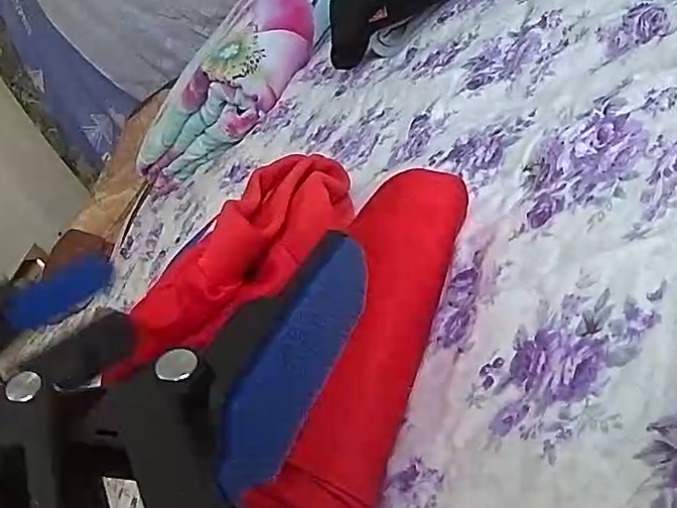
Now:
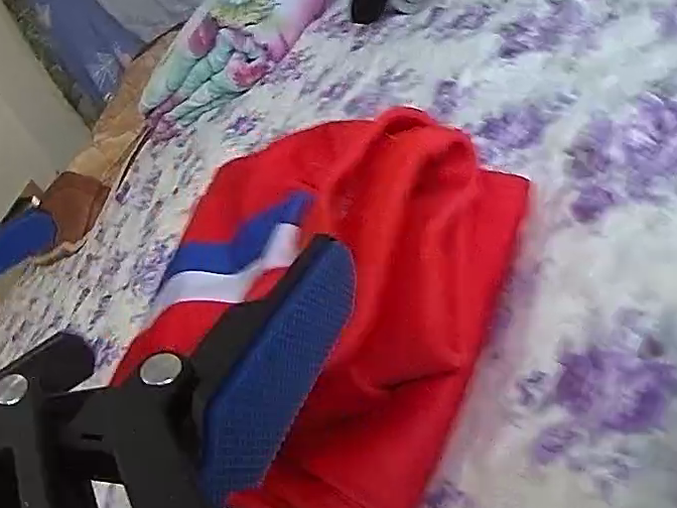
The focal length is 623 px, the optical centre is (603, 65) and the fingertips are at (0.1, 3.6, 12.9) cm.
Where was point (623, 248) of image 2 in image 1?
[568, 245]
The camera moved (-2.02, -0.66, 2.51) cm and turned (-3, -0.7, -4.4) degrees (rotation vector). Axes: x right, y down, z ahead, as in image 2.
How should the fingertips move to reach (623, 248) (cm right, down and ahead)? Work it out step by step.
In image 1: (568, 245)
Lens distortion: small
With the camera's turn undone = (568, 245) rotated by (3, 0.7, 4.4) degrees = (564, 207)
Shift in x = 564 - 623 = -59 px
Pixels from centre = 564 - 603 = -39 px
Depth = (focal length * move right - pixels from centre * move ahead) / shift = (623 * (-2.02) - (-39) * 2.51) / (-59) = (-1258.46 - (-97.89)) / (-59) = -1160.57 / (-59) = 19.7 cm
Right of the camera ≈ 0.6 cm
Down from the camera ≈ 6.0 cm
From the fingertips = (right, down, depth) - fingertips = (0.6, 6.0, 19.7) - (0.1, 3.6, 12.9) = (0.5, 2.4, 6.8) cm
Between the fingers? no
